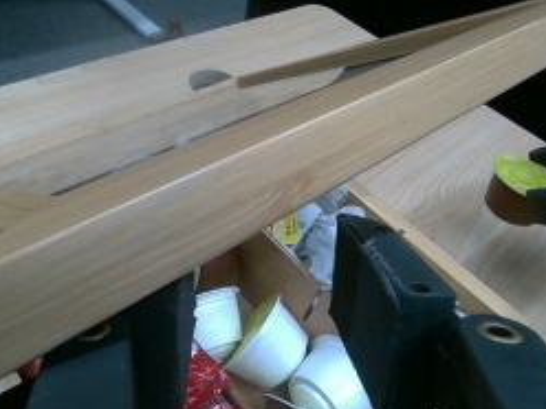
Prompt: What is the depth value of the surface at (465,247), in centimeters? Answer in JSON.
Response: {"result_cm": 39.8}

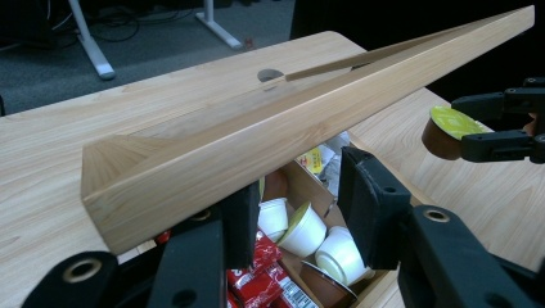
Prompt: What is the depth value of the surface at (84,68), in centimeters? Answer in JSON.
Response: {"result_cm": 150.5}

